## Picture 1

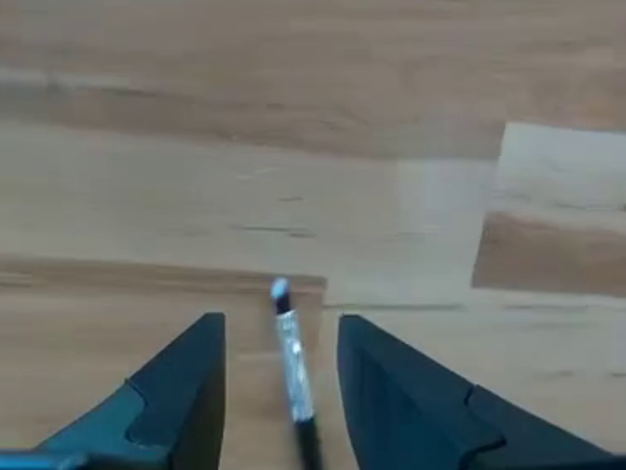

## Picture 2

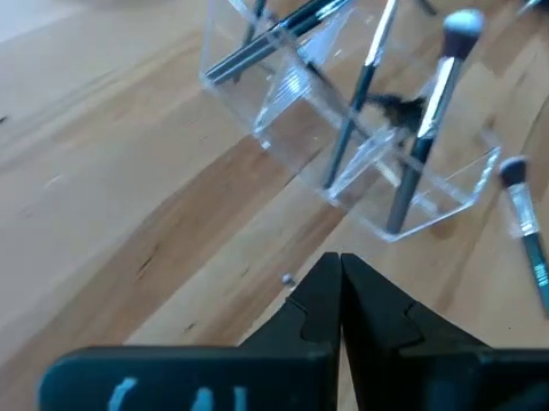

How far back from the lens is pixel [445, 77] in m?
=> 0.200m.
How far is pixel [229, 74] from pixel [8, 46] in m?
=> 0.128m.
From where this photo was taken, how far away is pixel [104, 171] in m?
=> 0.223m.
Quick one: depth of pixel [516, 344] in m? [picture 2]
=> 0.260m.
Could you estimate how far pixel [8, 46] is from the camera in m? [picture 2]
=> 0.234m.
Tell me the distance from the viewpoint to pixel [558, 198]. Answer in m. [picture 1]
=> 0.161m.
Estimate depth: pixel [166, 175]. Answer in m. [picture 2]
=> 0.233m.
